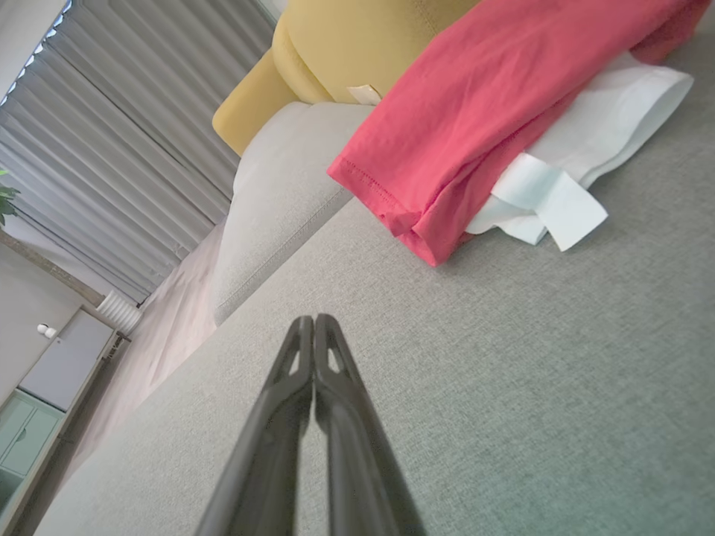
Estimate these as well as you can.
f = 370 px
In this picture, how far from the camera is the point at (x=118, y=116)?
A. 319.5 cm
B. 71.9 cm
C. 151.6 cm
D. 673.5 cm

A.

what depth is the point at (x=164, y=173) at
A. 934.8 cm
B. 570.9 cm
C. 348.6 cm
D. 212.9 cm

C.

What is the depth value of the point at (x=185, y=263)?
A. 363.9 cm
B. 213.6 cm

A.

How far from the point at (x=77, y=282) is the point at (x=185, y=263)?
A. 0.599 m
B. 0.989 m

B.

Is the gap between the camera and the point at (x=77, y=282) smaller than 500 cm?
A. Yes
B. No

A.

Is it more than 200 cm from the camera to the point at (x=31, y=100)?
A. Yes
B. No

A.

